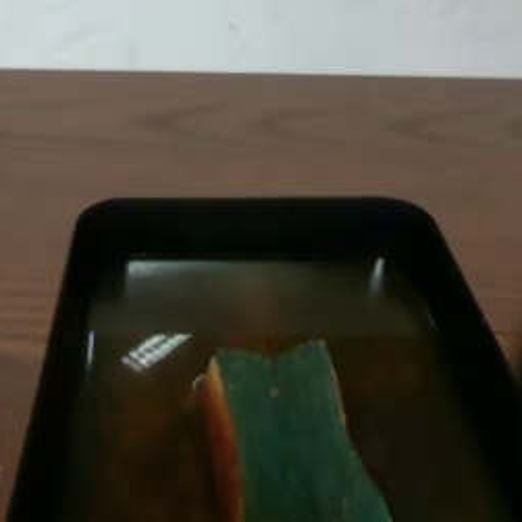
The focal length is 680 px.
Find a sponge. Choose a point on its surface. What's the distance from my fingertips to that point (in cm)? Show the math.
Where the fingertips would meet: at (228, 413), depth ≈ 9.5 cm
Sponge: at (300, 498), depth ≈ 22.7 cm
Forward = object depth - fingertip depth = 22.7 - 9.5 = 13.2 cm
Right of the fingertips ≈ 2.3 cm
Down from the fingertips ≈ 7.6 cm
Total distance = sqrt(forward^2 + right^2 + down^2) = sqrt(13.2^2 + 2.3^2 + 7.6^2) = 15.4 cm
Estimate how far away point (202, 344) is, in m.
0.323
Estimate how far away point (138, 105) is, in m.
0.547
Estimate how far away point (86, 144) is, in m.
0.491
